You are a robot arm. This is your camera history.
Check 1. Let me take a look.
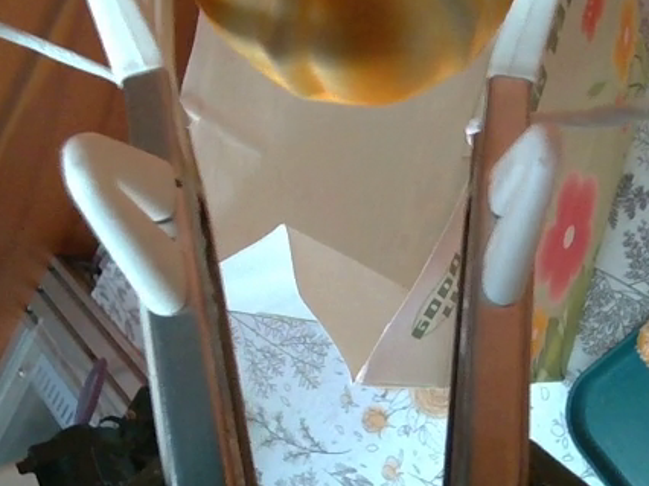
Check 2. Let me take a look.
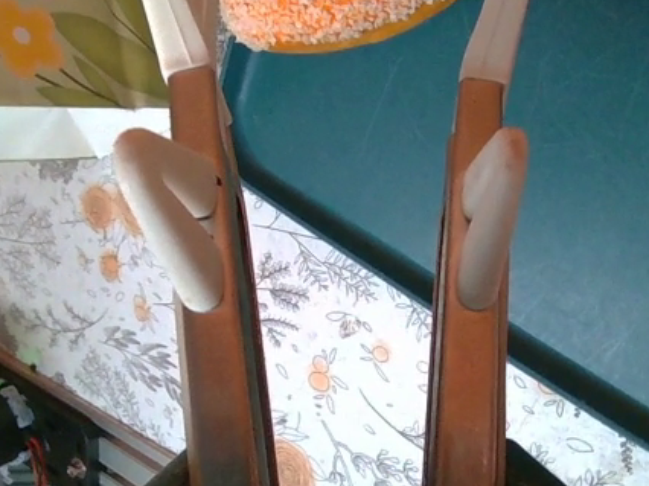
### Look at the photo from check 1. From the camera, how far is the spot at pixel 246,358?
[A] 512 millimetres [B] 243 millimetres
[A]

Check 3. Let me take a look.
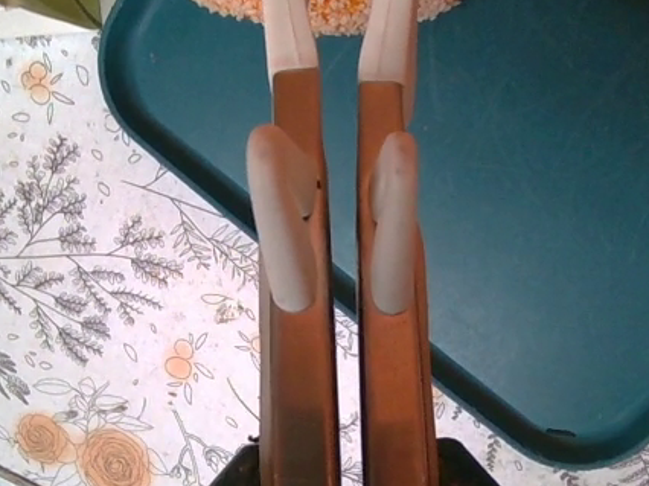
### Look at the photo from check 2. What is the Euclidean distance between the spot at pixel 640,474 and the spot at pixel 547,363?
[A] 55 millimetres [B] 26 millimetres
[A]

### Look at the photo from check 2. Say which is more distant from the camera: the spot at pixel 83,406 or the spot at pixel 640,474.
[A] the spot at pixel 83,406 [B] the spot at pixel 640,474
[A]

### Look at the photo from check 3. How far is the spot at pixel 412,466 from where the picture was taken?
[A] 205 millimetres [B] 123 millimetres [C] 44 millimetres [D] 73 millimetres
[D]

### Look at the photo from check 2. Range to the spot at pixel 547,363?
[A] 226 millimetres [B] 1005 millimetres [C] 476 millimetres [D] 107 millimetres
[A]

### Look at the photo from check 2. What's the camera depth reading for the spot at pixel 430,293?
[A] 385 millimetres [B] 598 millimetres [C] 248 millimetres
[C]

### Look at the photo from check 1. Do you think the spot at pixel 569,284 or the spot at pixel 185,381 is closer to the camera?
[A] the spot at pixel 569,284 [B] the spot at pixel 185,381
[B]

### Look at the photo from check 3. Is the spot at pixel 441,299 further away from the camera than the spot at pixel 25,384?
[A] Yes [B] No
[B]

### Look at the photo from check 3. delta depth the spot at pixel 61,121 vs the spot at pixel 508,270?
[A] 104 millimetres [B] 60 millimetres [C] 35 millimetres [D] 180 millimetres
[C]

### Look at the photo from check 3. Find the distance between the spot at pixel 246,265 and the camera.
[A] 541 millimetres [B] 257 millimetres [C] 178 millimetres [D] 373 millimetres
[B]

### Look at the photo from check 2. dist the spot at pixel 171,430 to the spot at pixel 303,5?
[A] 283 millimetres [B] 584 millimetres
[A]

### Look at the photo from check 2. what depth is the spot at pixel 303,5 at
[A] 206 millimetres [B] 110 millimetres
[A]

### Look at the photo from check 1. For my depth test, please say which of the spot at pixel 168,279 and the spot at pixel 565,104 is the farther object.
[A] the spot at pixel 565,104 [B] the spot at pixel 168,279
[A]

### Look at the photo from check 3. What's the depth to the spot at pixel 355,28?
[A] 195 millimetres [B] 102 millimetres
[A]

